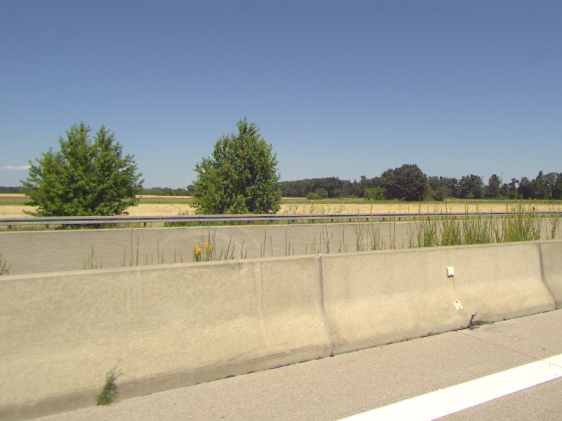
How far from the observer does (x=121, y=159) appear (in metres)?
25.4

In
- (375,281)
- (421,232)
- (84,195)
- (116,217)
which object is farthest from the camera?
(84,195)

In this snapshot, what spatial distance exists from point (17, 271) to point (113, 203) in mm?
21554

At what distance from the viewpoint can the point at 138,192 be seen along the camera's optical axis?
86.8 ft

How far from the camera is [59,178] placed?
2486 cm

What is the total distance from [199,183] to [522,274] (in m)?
25.8

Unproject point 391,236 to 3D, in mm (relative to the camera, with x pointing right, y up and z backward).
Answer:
(1861, -409, -7817)

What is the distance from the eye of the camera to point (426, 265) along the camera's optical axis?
5128mm

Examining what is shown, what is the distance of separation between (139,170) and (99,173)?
7.90 feet

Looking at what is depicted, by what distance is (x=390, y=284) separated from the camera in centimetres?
484

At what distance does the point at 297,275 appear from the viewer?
14.2 feet

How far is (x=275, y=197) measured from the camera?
30652 mm

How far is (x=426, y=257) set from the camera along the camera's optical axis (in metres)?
5.12

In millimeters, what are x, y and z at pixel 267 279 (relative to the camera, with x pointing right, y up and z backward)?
(-109, -580, -4172)

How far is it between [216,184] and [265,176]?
304cm

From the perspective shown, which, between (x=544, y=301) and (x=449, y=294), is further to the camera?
(x=544, y=301)

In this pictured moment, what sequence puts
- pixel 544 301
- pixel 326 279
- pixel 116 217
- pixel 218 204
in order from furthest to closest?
pixel 218 204
pixel 116 217
pixel 544 301
pixel 326 279

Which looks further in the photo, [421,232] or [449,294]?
[421,232]

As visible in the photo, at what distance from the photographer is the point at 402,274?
4946mm

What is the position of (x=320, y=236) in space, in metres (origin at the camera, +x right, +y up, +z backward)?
(0.60, -0.37, -7.07)

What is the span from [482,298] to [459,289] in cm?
30

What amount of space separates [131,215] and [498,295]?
63.2 feet

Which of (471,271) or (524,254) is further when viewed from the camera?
(524,254)
